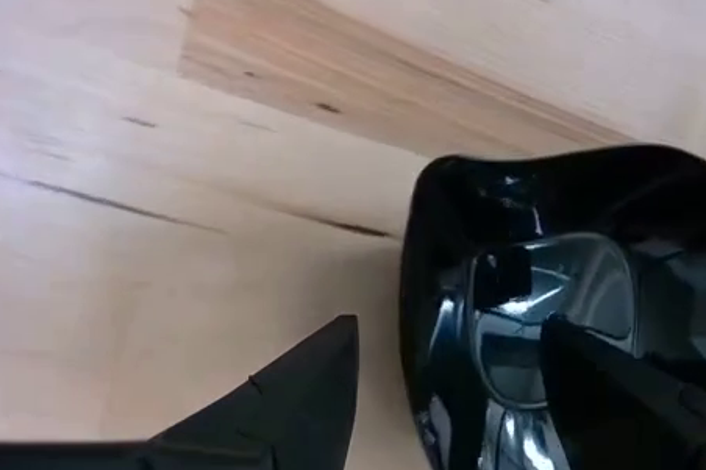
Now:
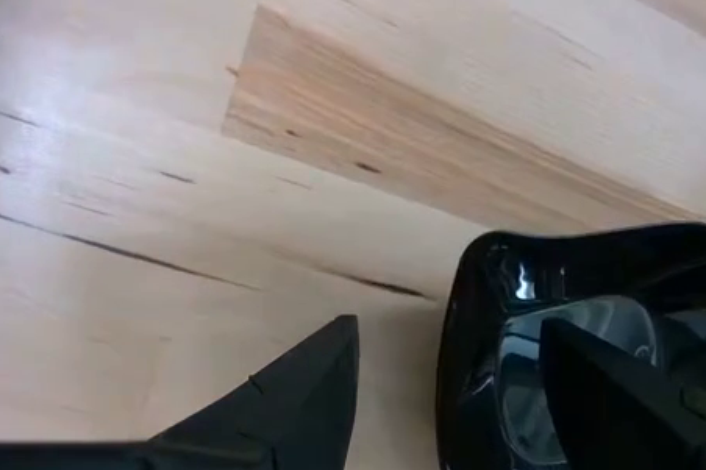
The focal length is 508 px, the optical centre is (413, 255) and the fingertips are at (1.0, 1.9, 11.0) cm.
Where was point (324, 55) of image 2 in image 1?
out of view
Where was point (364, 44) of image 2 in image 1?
out of view
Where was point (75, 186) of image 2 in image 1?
[37, 132]
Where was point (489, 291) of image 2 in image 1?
[449, 222]
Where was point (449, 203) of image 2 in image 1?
[412, 143]
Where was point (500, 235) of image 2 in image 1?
[454, 159]
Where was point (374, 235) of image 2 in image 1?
[337, 175]
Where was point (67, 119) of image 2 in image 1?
[28, 65]
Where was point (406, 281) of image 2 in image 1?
[372, 222]
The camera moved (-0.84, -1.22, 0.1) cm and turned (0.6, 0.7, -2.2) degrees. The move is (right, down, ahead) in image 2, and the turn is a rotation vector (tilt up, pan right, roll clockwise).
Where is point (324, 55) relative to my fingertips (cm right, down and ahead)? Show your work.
Match in image 1: out of view, so can't triangulate
Depth by eye ≈ 9.8 cm
Right of the camera = (x - centre x) × depth / focal length = (324 - 413) × 9.8 / 508 = -1.7 cm
Down from the camera = (y - centre y) × depth / focal length = (55 - 255) × 9.8 / 508 = -3.9 cm
From the fingertips = (right, down, depth) - fingertips = (-1.7, -3.9, 9.8) - (1.0, 1.9, 11.0) = (-2.7, -5.8, -1.2) cm
Would the fingertips close on that exact spot? no
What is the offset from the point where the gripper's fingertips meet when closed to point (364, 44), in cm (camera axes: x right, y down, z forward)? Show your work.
Match in image 1: out of view, so can't triangulate
Depth by eye ≈ 9.9 cm
Right of the camera = (x - centre x) × depth / focal length = (364 - 413) × 9.9 / 508 = -1.0 cm
Down from the camera = (y - centre y) × depth / focal length = (44 - 255) × 9.9 / 508 = -4.1 cm
From the fingertips = (right, down, depth) - fingertips = (-1.0, -4.1, 9.9) - (1.0, 1.9, 11.0) = (-2.0, -6.0, -1.1) cm
Would the fingertips close on that exact spot? no
